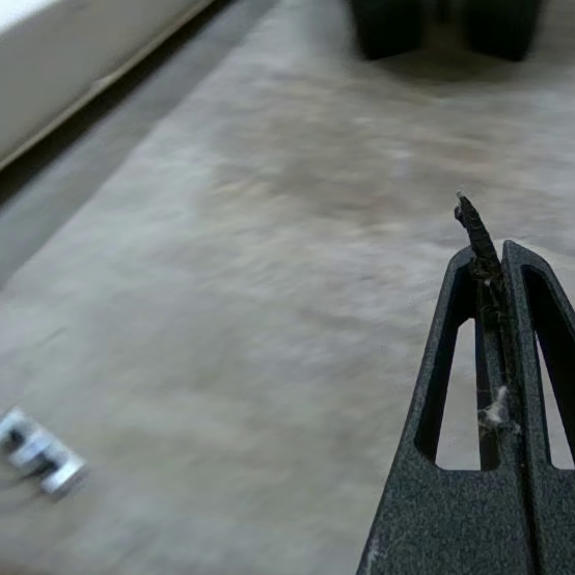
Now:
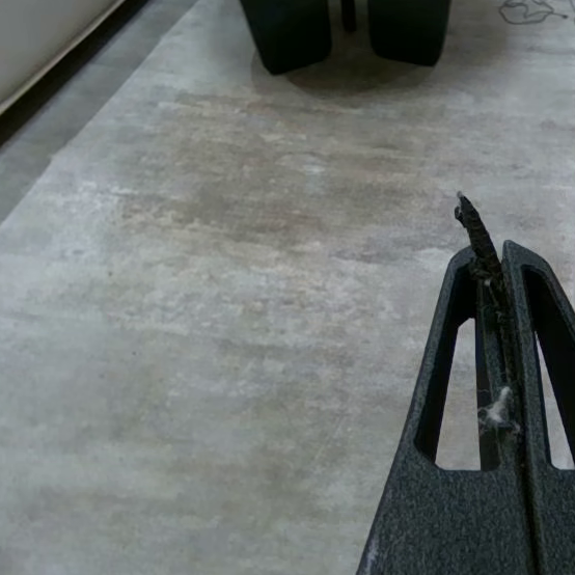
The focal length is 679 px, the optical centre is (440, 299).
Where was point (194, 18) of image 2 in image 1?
[293, 2]
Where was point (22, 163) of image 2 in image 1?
[127, 128]
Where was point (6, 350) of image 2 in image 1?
[103, 299]
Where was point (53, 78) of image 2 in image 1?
[160, 51]
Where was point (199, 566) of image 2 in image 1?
[268, 516]
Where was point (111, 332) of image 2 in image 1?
[199, 292]
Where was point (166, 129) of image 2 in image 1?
[261, 105]
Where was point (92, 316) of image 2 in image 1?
[183, 275]
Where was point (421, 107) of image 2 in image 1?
[508, 101]
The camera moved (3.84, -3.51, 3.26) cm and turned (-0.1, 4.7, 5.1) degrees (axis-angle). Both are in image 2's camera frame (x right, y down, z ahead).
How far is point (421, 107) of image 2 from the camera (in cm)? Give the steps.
In image 1: (508, 101)
Lens distortion: small
Corrected for the turn = (508, 101) rotated by (0.1, -4.7, -5.1) degrees = (434, 98)
Parallax in x = 434 - 421 = 13 px
Pixels from centre = 434 - 440 = -6 px
Depth = (focal length * move right - pixels from centre * move ahead) / parallax = (679 * 3.84 - (-6) * 3.26) / 13 = (2607.36 - (-19.56)) / 13 = 2626.92 / 13 = 202.1 cm
